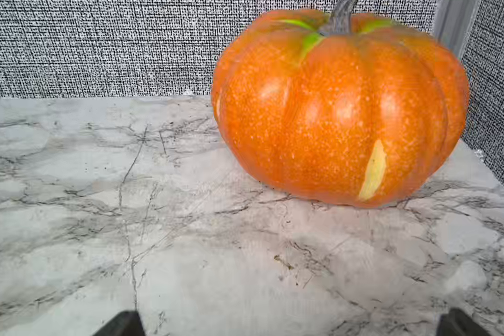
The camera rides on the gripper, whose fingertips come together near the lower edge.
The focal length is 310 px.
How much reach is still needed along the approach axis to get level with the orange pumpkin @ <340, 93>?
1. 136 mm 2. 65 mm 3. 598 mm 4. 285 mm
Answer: 1.
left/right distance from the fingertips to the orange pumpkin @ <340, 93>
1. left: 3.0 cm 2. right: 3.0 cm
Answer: 2.
